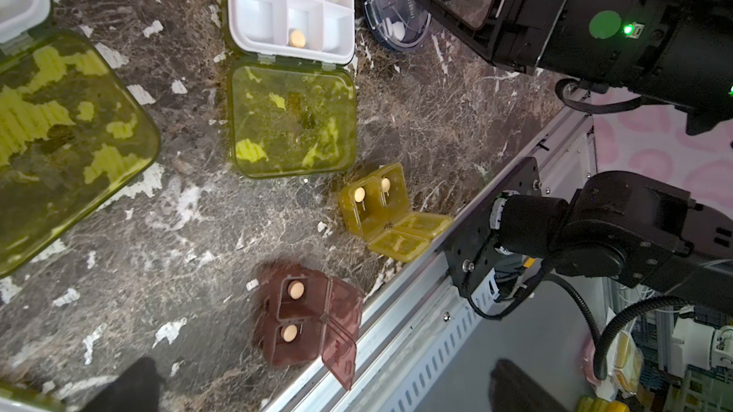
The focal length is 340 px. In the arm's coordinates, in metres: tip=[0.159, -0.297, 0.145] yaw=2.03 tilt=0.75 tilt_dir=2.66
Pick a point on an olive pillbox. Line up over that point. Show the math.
Olive pillbox: pixel (375, 200)
Where the gripper would land: (185, 262)
Gap right in the picture ≈ 0.138 m
Gap up in the picture ≈ 0.027 m
Picture right, in the arm's axes = (cos(yaw), sin(yaw)) = (cos(2.03), sin(2.03)) = (-0.443, 0.896)
Picture up, in the arm's axes = (-sin(yaw), cos(yaw)) = (-0.896, -0.443)
Move = gap right × picture right + gap up × picture up = 0.138 × (-0.443, 0.896) + 0.027 × (-0.896, -0.443) = (-0.085, 0.112) m
Goal = tip + move = (0.159, -0.297) + (-0.085, 0.112) = (0.074, -0.185) m
Length of the move = √((-0.085)² + 0.112²) = 0.141 m
Already lined up (within 0.02 m)? 0.141 ≥ 0.02, so no
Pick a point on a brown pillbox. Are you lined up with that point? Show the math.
Brown pillbox: pixel (294, 317)
Where the gripper would land: (185, 262)
Gap right in the picture ≈ 0.063 m
Gap up in the picture ≈ -0.041 m
Picture right, in the arm's axes = (cos(yaw), sin(yaw)) = (cos(2.03), sin(2.03)) = (-0.443, 0.896)
Picture up, in the arm's axes = (-sin(yaw), cos(yaw)) = (-0.896, -0.443)
Move = gap right × picture right + gap up × picture up = 0.063 × (-0.443, 0.896) + (-0.041) × (-0.896, -0.443) = (0.009, 0.075) m
Goal = tip + move = (0.159, -0.297) + (0.009, 0.075) = (0.168, -0.222) m
Length of the move = √(0.009² + 0.075²) = 0.076 m
Lined up (within 0.02 m)? 0.076 ≥ 0.02, so no
